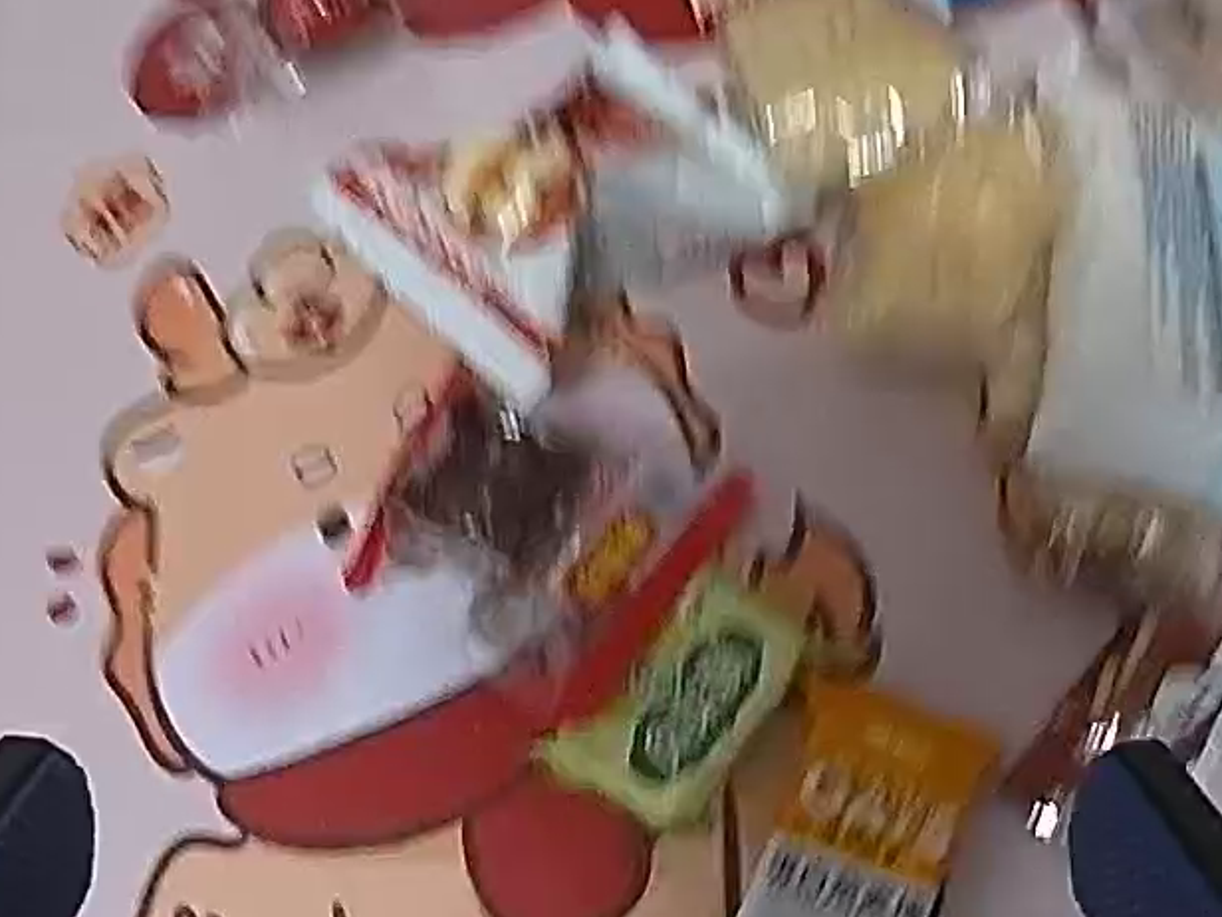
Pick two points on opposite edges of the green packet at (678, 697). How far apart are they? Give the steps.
Real span ~ 6.1 cm
Opposite edges: (611, 798), (750, 593)
Span in the image = sqrt((750 - 611)**2 + (798 - 593)**2) = 248 px
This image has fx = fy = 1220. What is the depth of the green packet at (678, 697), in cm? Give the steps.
Depth = focal length * real span / span in the image = 1220 * 6.1 / 248 = 30.0 cm
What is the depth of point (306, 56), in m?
0.406
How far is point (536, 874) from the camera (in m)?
0.285
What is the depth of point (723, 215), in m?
0.328
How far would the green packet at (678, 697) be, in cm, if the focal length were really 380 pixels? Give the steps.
Depth = focal length * real span / span in the image = 380 * 6.1 / 248 = 9.3 cm
